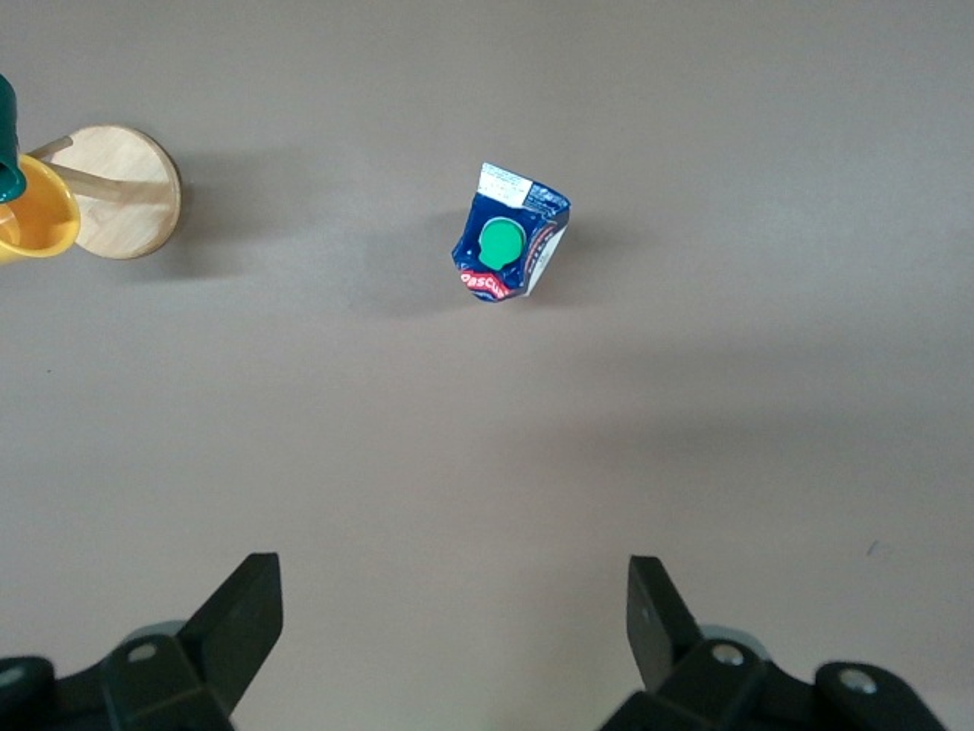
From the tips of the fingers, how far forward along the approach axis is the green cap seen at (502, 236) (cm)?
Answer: The green cap seen at (502, 236): 27.7 centimeters.
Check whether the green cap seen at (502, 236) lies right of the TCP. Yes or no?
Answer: yes
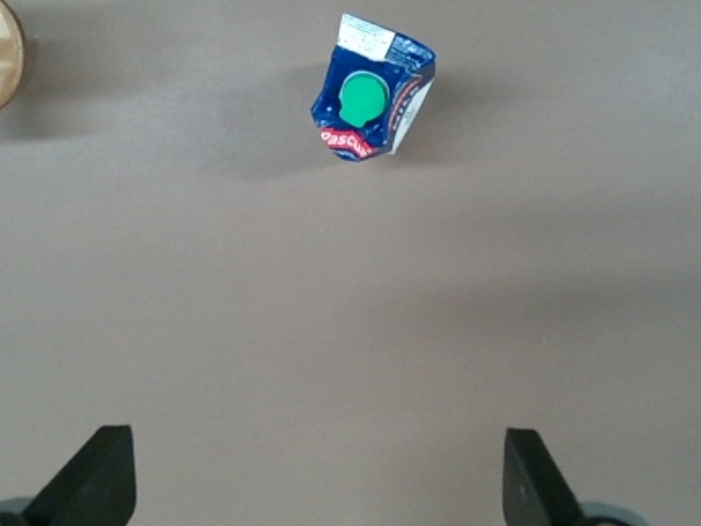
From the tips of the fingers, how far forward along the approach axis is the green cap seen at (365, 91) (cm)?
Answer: The green cap seen at (365, 91): 27.8 centimeters.
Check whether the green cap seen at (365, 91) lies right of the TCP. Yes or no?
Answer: yes
